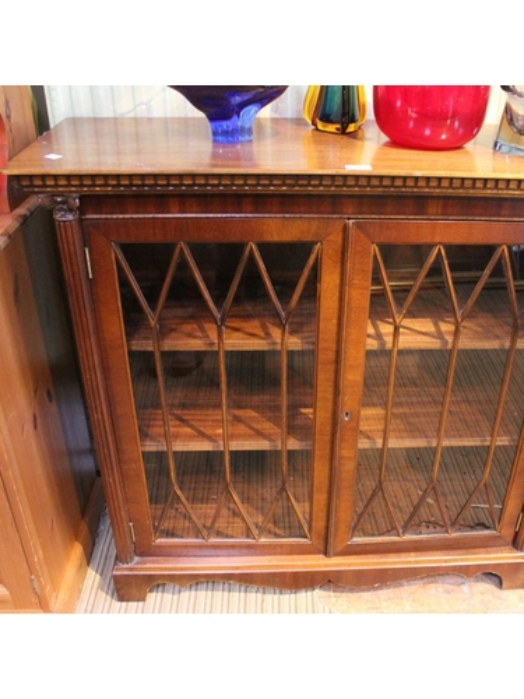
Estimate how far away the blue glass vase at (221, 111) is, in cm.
96.7
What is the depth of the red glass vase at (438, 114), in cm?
96.0
